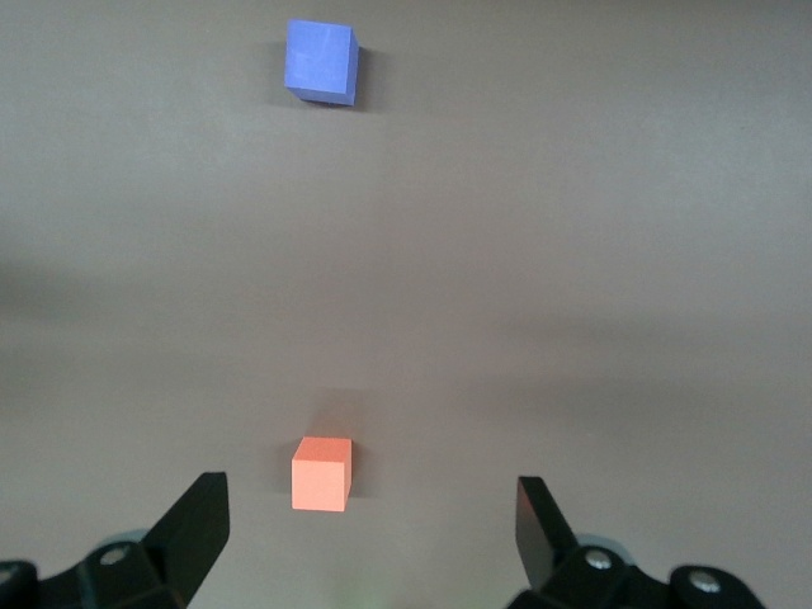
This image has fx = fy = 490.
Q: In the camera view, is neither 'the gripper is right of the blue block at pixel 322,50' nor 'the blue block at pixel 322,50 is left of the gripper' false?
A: Yes
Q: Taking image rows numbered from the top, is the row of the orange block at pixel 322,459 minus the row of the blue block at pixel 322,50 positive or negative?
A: Positive
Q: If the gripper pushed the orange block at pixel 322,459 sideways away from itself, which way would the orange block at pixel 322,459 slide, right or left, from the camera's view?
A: Left
